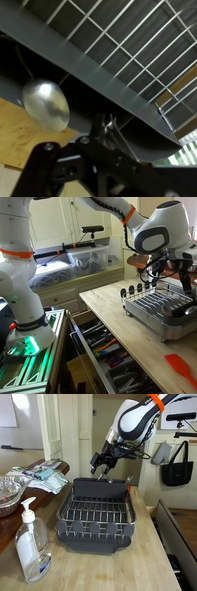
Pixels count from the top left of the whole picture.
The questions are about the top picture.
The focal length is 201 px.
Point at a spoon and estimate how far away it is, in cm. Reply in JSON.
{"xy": [47, 106], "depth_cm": 17.2}
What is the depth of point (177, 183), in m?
0.085
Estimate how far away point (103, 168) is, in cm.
9.1
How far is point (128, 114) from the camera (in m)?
0.247
